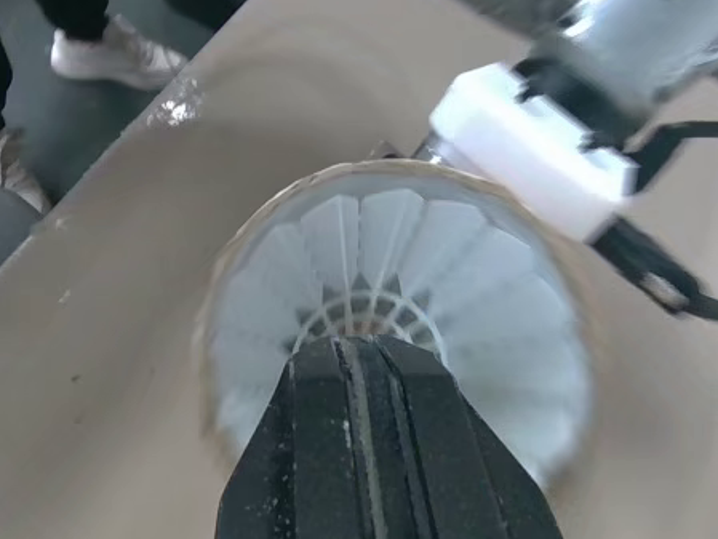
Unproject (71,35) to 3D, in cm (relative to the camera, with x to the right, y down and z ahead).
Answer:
(-51.9, -42.1, 110.1)

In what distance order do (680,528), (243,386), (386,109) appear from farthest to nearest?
(386,109)
(680,528)
(243,386)

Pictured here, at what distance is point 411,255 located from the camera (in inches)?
5.32

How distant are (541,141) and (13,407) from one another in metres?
0.183

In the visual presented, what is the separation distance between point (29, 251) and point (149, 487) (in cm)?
10.2

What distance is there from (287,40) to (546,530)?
30.1 cm

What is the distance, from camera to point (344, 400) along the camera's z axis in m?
0.071

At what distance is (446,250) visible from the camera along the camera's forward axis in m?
0.135

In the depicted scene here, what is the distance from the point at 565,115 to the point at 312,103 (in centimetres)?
16.1

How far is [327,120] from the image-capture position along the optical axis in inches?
11.84

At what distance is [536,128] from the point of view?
15.4 centimetres

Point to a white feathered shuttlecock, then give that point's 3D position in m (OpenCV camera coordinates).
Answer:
[459,320], at (0.021, 0.011, 0.136)

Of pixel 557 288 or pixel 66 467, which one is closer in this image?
pixel 557 288

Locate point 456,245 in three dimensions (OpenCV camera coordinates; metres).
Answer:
(0.020, -0.005, 0.135)

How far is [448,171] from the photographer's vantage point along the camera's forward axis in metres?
0.133

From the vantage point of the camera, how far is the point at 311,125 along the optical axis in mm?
297

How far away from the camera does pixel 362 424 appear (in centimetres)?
6.8

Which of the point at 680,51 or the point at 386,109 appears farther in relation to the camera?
the point at 386,109
